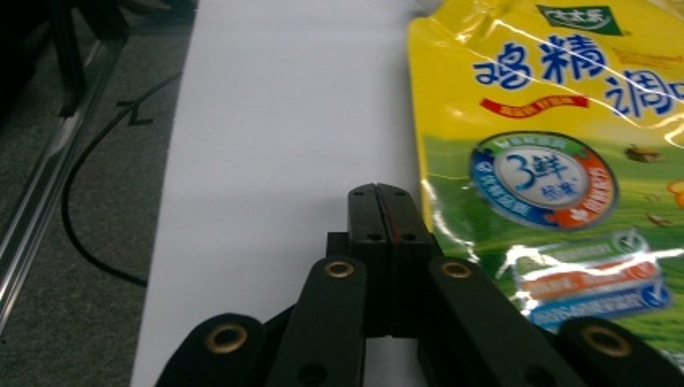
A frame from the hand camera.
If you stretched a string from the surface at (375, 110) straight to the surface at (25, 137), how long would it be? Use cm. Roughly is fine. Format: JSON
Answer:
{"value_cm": 96}
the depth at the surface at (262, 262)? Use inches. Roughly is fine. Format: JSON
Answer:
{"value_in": 4}
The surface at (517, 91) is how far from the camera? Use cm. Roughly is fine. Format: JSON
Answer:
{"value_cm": 14}
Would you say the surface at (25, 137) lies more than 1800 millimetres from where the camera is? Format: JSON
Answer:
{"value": false}
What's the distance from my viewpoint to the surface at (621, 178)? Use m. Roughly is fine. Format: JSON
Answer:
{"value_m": 0.12}
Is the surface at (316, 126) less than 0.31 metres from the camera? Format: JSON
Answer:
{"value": true}
